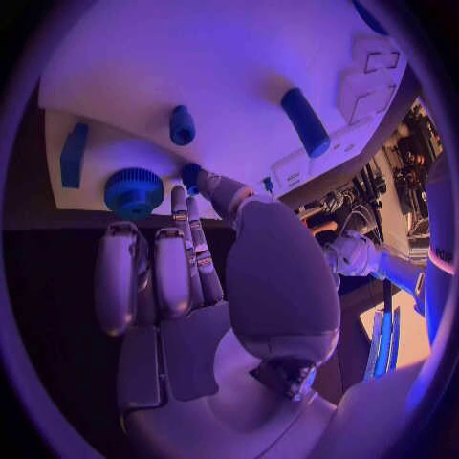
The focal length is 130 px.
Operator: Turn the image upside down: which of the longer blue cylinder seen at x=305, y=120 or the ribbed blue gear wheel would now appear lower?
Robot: The longer blue cylinder
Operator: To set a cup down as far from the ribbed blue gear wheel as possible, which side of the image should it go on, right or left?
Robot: Right
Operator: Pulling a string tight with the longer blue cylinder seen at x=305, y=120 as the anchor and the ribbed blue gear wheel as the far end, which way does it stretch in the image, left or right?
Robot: Left
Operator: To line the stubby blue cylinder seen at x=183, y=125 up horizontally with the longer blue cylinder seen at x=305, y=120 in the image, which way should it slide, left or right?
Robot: Right
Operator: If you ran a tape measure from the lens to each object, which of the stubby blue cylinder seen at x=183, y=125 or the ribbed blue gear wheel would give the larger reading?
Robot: The ribbed blue gear wheel
